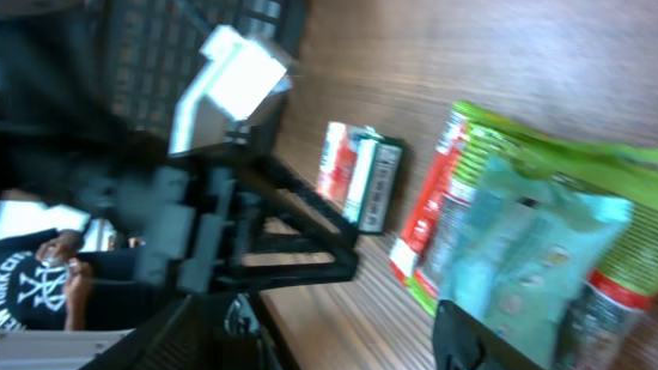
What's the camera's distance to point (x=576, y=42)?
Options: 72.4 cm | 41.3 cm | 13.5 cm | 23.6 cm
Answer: 23.6 cm
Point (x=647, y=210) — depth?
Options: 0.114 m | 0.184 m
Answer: 0.184 m
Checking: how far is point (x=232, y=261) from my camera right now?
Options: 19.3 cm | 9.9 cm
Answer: 19.3 cm
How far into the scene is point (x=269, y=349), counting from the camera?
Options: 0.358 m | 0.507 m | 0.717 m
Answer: 0.507 m
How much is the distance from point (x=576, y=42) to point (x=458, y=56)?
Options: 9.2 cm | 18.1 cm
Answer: 9.2 cm
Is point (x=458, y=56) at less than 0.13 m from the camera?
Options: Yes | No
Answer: No
